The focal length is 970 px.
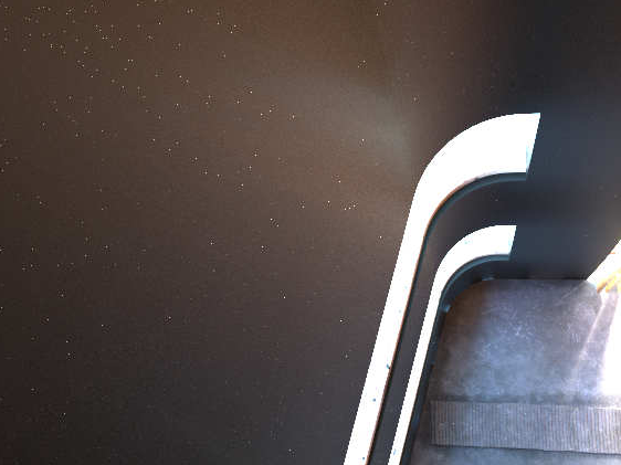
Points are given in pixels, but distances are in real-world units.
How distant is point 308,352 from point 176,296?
1.50 metres

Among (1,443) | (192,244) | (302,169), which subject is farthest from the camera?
(302,169)

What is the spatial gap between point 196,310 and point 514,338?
9576 millimetres

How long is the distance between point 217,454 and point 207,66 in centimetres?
110

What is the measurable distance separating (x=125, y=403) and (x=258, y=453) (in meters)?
1.23

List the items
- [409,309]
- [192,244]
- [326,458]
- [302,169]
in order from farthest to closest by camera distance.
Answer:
[409,309]
[326,458]
[302,169]
[192,244]

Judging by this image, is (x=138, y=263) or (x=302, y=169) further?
(x=302, y=169)

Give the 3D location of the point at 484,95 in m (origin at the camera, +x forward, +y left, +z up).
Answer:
(4.70, -0.84, 0.66)

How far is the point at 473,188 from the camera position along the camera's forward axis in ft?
21.6

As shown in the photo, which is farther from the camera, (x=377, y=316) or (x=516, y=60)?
(x=377, y=316)

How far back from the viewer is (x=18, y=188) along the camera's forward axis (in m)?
1.10

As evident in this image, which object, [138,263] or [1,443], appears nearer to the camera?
[1,443]

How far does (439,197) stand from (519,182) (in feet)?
1.85

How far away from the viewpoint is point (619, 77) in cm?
454

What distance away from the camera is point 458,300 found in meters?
11.3

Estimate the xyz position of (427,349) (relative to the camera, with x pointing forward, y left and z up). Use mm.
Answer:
(9635, -1098, -1089)

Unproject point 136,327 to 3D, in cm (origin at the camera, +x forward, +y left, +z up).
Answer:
(160, 28, -15)

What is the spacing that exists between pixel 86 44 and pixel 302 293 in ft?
5.82

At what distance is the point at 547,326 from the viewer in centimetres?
1109

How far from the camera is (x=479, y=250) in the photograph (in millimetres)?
9684

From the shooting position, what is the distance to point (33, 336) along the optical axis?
4.08ft

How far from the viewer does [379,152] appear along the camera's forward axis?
11.9 ft

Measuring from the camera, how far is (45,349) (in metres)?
1.29
